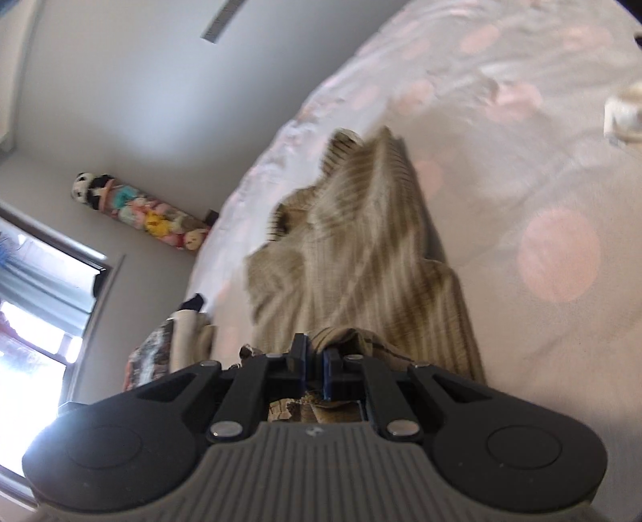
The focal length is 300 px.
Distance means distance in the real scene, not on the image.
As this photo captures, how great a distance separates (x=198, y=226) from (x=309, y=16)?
5.247 feet

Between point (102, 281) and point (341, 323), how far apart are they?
2008 millimetres

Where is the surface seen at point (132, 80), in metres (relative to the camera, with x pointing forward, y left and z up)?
(1.268, 1.099, 1.142)

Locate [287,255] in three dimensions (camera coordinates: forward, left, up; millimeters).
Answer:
(450, 43, 22)

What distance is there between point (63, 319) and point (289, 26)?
3029 mm

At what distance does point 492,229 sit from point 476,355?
10.4 centimetres

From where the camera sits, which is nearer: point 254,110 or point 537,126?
point 537,126

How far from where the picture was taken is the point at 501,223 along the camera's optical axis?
210 mm

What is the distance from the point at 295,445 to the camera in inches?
2.03

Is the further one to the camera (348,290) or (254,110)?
(254,110)

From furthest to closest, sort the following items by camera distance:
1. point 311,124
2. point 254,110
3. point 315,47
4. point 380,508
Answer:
point 254,110 > point 315,47 > point 311,124 > point 380,508

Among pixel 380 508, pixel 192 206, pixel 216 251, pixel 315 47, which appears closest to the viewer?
pixel 380 508

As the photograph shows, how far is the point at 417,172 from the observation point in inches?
12.57

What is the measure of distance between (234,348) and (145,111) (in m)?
1.705

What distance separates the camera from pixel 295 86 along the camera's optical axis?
1414mm

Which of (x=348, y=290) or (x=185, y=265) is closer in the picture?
(x=348, y=290)

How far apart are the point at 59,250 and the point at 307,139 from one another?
6.683 ft

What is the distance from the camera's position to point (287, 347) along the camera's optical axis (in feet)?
1.229

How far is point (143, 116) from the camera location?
145.9cm

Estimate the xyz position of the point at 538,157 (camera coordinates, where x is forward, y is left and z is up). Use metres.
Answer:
(0.191, -0.192, 0.098)

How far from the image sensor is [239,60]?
50.56 inches

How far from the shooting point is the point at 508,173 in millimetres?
215

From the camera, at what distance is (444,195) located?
0.274m
